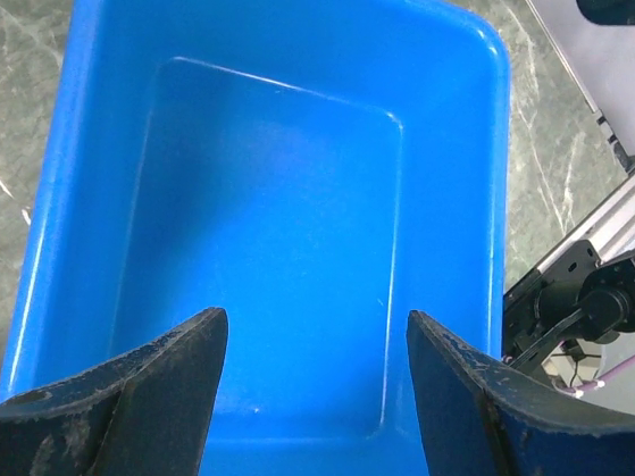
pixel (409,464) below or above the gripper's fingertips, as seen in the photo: below
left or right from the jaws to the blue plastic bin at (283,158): left
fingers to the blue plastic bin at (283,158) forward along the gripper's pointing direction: 26 cm
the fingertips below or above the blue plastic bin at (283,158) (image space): below
